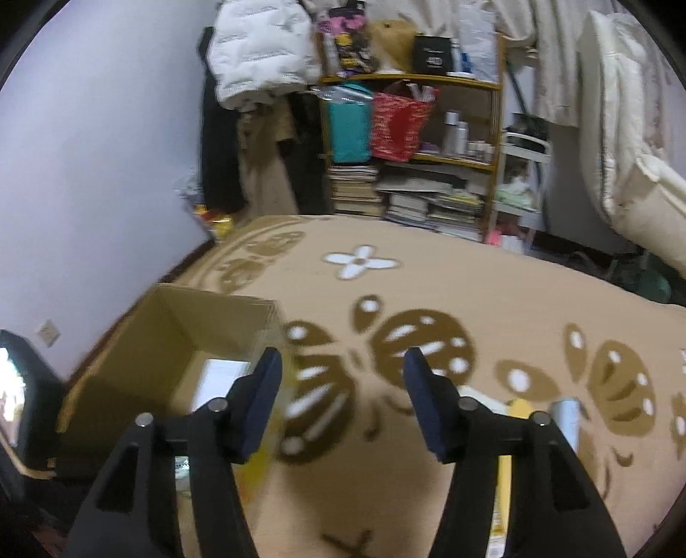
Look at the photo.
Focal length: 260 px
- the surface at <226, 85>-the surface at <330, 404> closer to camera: The surface at <330, 404>
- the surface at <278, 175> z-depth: 103 centimetres
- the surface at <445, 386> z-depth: 8 centimetres
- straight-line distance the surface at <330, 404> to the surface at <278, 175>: 101 centimetres
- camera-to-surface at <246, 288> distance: 38 centimetres
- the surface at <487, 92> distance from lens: 79 centimetres
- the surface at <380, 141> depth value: 86 centimetres
